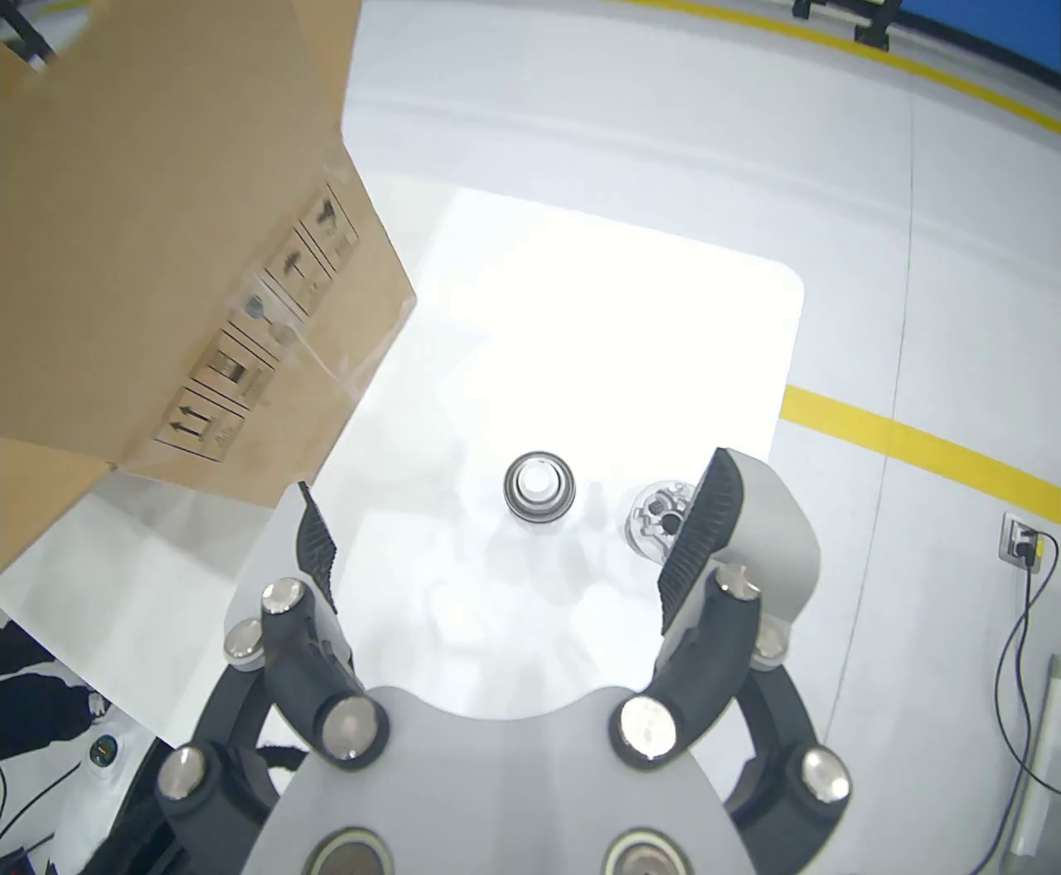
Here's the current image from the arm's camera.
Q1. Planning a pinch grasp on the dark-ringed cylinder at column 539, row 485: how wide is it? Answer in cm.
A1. Approximately 4 cm.

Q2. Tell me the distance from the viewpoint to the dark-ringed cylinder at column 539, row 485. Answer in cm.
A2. Approximately 23 cm.

